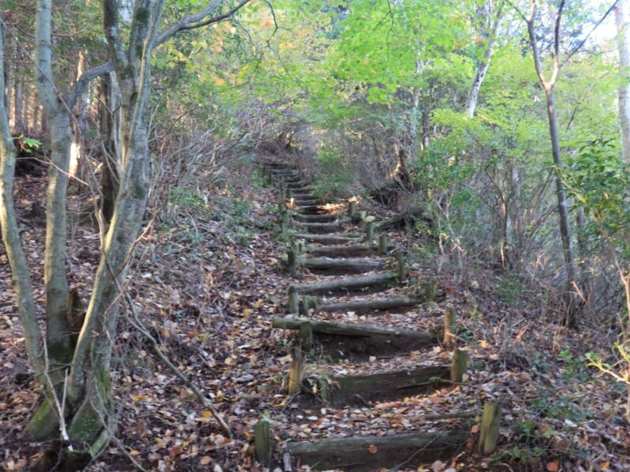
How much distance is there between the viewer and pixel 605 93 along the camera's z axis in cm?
1288

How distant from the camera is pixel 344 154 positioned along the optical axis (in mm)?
15750

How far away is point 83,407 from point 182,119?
264 inches

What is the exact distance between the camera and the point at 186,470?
15.3 ft

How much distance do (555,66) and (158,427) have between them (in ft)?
22.7

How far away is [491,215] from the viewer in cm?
944

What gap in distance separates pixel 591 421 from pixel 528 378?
82 centimetres

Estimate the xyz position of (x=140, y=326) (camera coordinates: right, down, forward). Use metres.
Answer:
(-1.74, 0.91, 5.29)

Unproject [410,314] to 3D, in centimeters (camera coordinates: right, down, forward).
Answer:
(143, 117, 770)

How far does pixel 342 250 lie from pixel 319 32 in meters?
10.7

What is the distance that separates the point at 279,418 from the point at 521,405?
2.42 meters

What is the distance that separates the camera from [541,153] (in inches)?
393

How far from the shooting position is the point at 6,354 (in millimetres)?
5664

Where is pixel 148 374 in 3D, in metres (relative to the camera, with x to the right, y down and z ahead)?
(-1.84, 1.53, 5.83)

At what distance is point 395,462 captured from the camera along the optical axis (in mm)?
4802

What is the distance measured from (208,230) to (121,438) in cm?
549

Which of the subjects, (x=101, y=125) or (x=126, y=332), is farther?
(x=101, y=125)

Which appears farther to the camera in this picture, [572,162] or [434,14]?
[434,14]

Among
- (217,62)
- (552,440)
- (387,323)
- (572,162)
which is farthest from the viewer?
(217,62)

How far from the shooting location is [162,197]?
8.30 metres

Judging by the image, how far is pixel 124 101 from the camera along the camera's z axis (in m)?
4.44

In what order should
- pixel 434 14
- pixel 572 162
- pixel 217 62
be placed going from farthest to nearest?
pixel 217 62 > pixel 434 14 > pixel 572 162
